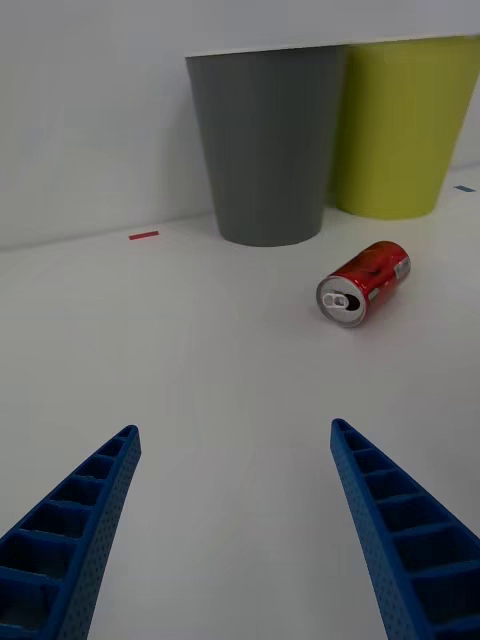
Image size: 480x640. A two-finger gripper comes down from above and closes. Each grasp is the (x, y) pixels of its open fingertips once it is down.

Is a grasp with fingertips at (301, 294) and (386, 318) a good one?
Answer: Yes

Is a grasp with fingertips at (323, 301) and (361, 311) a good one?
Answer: No

